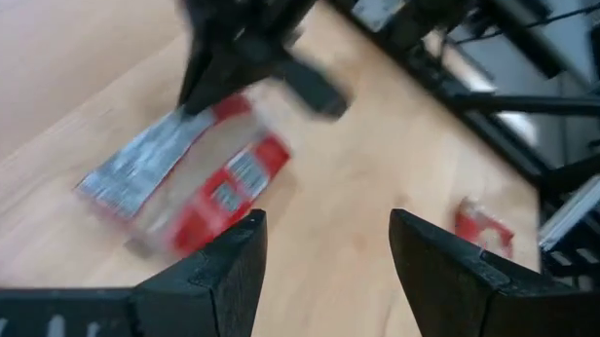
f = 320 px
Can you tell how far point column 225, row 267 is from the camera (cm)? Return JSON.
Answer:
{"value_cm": 6.6}
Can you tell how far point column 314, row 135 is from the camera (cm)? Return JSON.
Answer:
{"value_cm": 35.1}
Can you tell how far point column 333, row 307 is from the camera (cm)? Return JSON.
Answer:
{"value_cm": 28.0}
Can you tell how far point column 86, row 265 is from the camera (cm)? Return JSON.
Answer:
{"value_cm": 21.0}
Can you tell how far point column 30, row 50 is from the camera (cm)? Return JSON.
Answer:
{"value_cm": 24.8}
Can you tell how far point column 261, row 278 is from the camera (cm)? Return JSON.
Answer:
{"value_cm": 9.5}
